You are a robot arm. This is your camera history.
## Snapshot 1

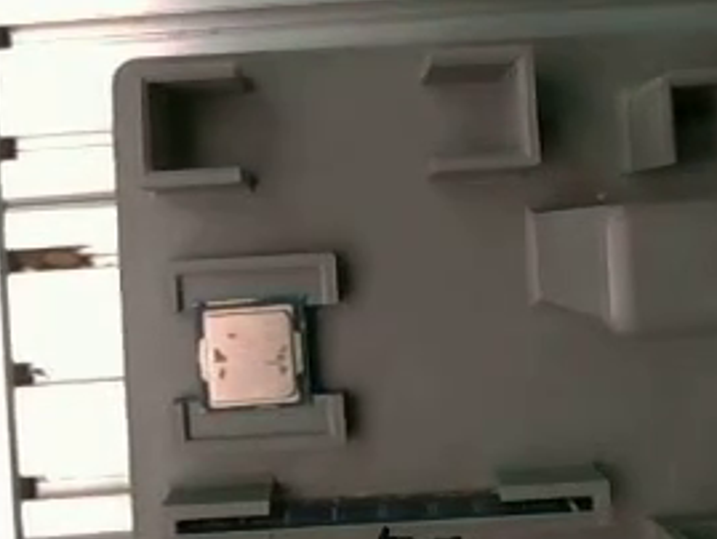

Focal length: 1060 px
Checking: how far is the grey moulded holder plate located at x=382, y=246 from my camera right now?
367 millimeters
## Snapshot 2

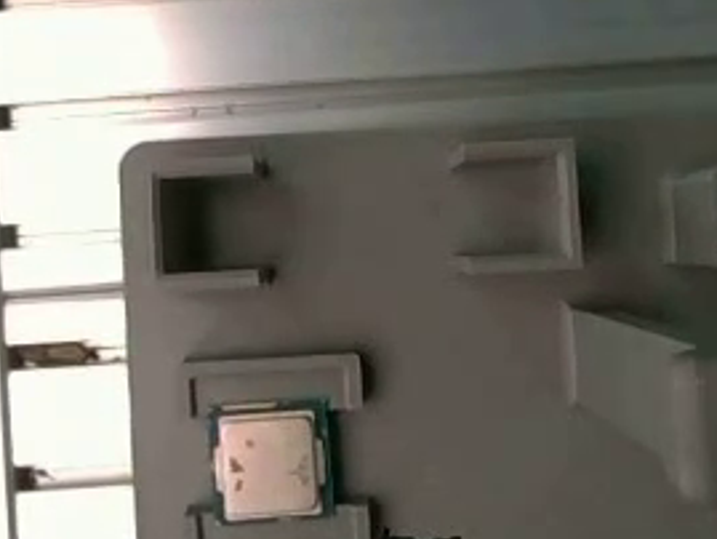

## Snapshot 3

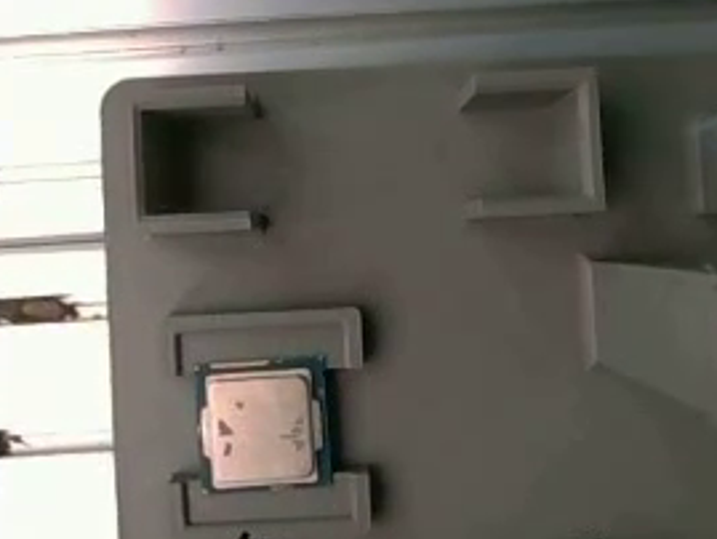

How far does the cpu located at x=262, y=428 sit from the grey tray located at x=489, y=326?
73 millimeters
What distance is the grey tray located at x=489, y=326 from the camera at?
317 millimeters
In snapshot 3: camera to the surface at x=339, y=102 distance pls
313 millimeters
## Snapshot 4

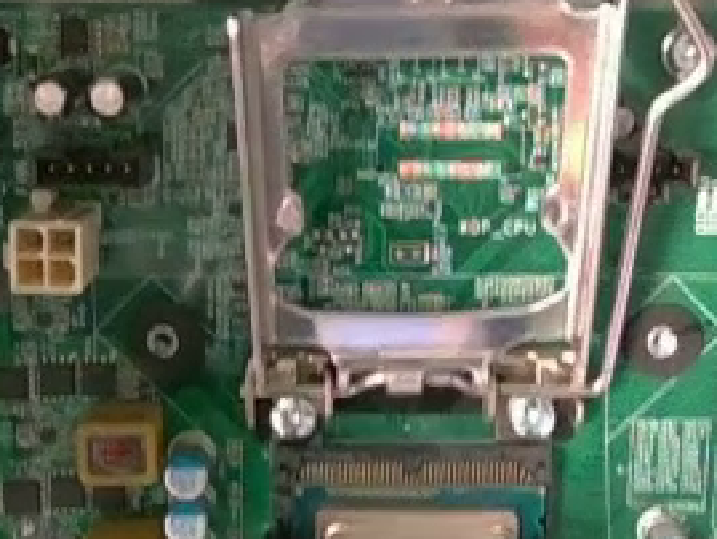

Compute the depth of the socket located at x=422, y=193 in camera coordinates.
154 millimeters
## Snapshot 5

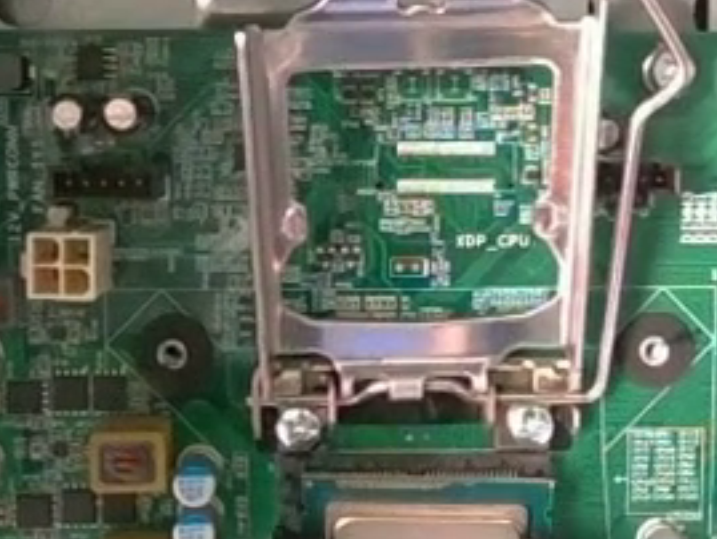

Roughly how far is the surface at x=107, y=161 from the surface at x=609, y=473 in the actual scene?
91 millimeters
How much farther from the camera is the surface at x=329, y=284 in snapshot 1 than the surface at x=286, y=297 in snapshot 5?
192 millimeters
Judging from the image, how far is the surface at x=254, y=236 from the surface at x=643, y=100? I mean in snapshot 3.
124 millimeters
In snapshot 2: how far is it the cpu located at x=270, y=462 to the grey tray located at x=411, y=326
62 millimeters
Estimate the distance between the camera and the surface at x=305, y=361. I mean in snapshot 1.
357 millimeters
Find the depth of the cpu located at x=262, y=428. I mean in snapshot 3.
305 millimeters
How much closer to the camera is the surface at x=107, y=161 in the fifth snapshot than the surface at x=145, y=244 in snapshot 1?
211 millimeters
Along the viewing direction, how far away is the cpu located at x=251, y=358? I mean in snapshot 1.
355 millimeters
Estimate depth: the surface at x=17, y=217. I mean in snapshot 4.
143 millimeters
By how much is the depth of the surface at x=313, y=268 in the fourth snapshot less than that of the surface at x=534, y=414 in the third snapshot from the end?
163 millimeters
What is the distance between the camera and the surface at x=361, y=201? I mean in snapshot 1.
366 millimeters
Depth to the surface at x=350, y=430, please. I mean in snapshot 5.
163 millimeters
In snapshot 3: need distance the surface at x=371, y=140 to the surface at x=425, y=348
64 millimeters
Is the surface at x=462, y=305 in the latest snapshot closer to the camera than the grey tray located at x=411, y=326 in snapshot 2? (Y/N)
Y
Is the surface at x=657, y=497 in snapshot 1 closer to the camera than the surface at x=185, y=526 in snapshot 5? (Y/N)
N
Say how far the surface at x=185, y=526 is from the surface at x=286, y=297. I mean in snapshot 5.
37 millimeters
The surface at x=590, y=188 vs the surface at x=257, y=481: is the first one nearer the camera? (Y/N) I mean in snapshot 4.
Y
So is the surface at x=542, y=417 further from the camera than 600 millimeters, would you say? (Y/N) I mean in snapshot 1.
N
